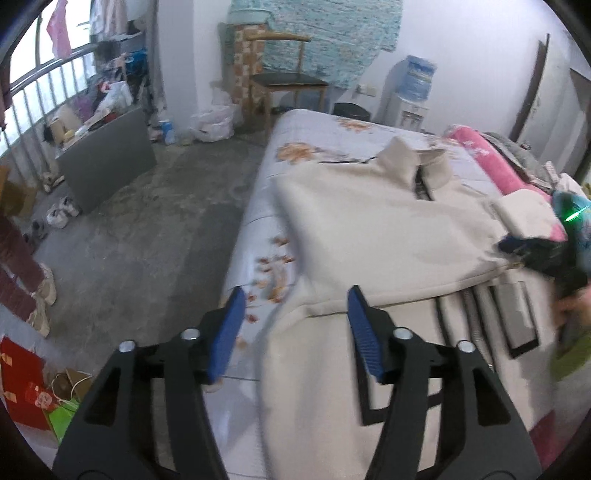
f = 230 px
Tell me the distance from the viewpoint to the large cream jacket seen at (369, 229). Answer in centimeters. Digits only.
26.9
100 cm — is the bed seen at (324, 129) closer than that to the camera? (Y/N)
Y
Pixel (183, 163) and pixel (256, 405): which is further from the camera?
pixel (183, 163)
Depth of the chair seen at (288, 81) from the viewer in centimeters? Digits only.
108.1
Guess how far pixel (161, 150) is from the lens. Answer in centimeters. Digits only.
125.5
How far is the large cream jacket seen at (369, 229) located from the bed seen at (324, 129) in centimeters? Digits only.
33.9
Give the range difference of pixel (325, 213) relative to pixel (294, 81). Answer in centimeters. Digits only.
-82.8
